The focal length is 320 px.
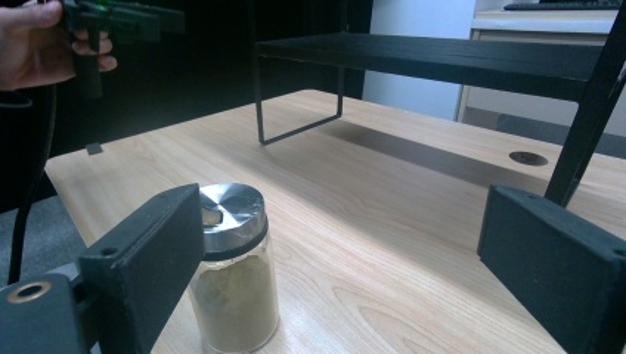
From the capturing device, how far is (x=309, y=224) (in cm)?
44.5

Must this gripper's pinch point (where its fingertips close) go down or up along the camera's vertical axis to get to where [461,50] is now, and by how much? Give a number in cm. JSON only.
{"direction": "up", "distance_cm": 17.8}

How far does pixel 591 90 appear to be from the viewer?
0.890 ft

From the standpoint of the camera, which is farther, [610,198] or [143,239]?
[610,198]

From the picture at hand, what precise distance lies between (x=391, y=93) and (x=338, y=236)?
5.678 ft

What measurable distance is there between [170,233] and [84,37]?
1.526 ft

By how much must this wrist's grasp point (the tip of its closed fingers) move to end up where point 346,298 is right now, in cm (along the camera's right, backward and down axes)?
(2.6, -22.1, 12.0)

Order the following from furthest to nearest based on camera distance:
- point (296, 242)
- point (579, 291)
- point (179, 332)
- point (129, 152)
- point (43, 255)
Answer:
point (43, 255) > point (129, 152) > point (296, 242) > point (179, 332) > point (579, 291)

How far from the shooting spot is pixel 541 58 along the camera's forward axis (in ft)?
1.23

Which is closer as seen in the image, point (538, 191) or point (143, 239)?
point (143, 239)

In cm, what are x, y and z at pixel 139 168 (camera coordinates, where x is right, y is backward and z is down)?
(-32.7, -60.4, -1.5)

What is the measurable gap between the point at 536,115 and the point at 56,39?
1.77 meters

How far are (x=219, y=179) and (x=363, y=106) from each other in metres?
0.52

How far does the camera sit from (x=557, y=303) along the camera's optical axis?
0.229 feet

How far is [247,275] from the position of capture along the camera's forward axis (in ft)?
0.81

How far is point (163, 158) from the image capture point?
0.64 meters

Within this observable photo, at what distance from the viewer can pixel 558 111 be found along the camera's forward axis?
1429 millimetres

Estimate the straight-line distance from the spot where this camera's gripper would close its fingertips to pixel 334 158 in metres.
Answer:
0.52

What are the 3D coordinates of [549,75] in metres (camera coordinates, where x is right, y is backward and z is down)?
(0.215, -0.288, -0.091)

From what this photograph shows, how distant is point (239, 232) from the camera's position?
0.767ft

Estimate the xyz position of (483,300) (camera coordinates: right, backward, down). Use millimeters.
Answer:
(174, -324, 126)

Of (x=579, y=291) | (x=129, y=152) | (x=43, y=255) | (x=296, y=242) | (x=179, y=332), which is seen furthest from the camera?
(x=43, y=255)

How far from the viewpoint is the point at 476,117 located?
1735 mm

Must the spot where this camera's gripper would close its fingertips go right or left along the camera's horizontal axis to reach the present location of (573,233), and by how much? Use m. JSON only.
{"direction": "right", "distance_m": 0.045}

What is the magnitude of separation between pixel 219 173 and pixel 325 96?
54.0 centimetres

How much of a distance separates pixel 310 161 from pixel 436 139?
290mm

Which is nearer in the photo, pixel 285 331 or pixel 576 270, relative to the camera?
pixel 576 270
